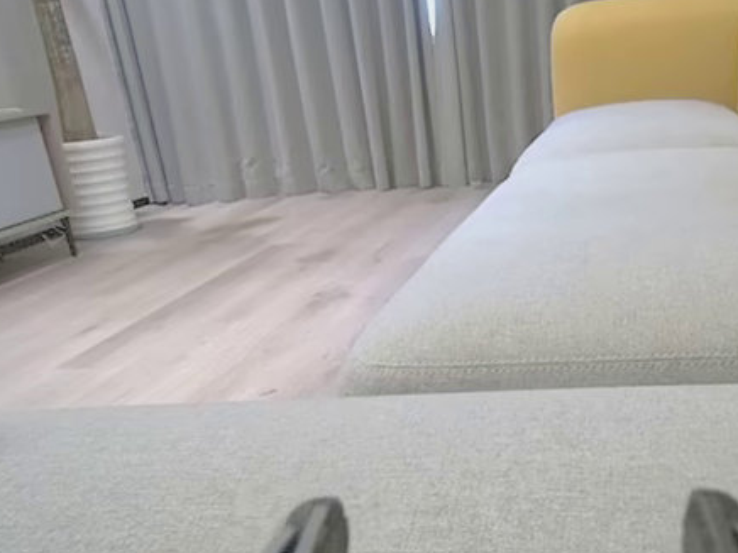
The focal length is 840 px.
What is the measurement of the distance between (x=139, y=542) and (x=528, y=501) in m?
0.17

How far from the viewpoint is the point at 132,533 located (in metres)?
0.37

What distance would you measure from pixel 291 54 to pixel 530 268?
3.40 metres

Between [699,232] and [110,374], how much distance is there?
1399mm

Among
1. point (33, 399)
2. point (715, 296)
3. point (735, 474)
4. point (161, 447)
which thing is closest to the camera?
point (735, 474)

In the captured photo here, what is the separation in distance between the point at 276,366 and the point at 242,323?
383mm

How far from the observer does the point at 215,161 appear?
13.932ft

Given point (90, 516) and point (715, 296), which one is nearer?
point (90, 516)

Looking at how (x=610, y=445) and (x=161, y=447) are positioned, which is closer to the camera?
(x=610, y=445)

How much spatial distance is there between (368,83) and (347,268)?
1.60m

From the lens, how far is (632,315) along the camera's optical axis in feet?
2.22

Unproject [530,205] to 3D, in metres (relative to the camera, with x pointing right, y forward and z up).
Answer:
(0.215, 1.132, 0.094)

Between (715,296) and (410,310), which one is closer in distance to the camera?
(715,296)

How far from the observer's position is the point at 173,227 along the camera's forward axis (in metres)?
3.67

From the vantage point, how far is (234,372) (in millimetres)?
1798

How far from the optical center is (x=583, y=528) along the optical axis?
313mm

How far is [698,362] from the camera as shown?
618 mm

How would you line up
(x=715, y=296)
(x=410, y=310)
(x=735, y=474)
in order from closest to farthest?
(x=735, y=474)
(x=715, y=296)
(x=410, y=310)

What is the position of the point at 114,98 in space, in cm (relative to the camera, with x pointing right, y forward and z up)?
(-112.8, 424.1, 77.1)

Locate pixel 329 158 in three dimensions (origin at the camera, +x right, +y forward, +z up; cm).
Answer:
(-16.7, 410.3, 52.4)

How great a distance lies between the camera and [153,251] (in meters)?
3.20

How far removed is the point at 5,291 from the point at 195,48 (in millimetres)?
1717

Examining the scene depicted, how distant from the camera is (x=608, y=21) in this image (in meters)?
2.81
